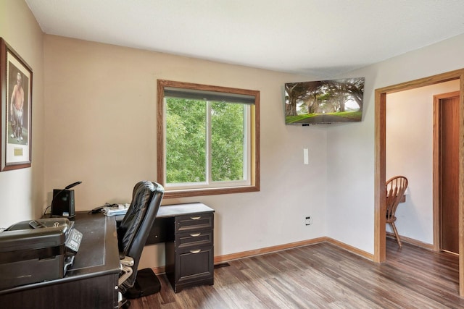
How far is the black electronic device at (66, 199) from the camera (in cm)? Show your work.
Opposite edges: (73, 182), (73, 217)
Physical size ~ 31.0 cm
Apparent size = 217 - 182 = 35 px
Focal length ~ 260 px
Depth = focal length * physical size / apparent size = 260 * 31.0 / 35 = 230.3 cm
